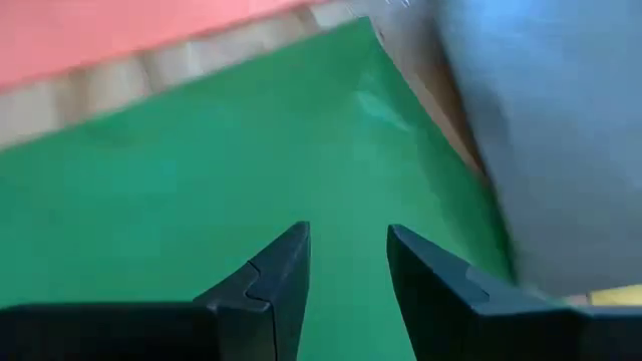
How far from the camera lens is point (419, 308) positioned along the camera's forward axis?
8.1cm

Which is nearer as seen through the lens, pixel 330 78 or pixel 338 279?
pixel 338 279

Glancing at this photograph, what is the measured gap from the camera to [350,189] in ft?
0.56

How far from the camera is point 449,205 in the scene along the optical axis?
0.17m

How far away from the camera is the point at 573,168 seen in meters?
0.17

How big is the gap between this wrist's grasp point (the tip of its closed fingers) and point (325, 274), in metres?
0.05

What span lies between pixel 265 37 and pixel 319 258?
5.73 inches

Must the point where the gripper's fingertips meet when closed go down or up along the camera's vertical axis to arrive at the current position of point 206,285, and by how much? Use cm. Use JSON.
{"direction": "down", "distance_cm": 2.9}

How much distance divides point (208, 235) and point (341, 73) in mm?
123

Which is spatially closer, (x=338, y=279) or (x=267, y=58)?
(x=338, y=279)

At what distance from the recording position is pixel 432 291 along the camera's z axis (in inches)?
2.89

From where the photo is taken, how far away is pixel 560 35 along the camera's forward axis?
0.21m

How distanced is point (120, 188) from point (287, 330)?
5.39 inches

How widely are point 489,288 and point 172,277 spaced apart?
0.440 feet

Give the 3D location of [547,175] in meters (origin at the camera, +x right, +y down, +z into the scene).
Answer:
(0.119, -0.003, 0.170)

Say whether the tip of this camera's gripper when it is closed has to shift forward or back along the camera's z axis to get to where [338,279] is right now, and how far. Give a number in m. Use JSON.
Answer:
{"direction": "forward", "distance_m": 0.044}

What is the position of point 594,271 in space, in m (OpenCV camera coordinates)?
(0.131, 0.043, 0.155)

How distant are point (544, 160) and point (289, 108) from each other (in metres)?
0.14

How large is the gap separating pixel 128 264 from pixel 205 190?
0.158ft

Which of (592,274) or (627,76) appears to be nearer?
(592,274)

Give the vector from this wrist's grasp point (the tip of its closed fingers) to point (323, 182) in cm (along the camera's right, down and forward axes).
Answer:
(-1.0, -1.8, 6.3)

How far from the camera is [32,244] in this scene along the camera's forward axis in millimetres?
150

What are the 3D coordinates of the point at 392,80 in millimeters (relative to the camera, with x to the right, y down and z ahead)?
(44, -63, 203)

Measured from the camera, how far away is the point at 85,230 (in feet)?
0.51

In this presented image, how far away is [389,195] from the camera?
0.564 ft
